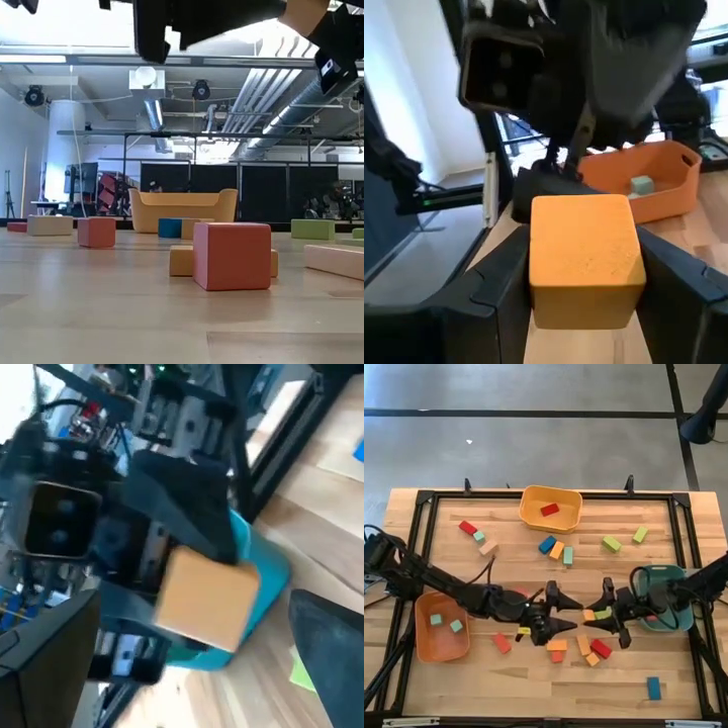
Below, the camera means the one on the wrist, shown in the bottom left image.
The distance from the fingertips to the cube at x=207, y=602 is 0.5 cm.
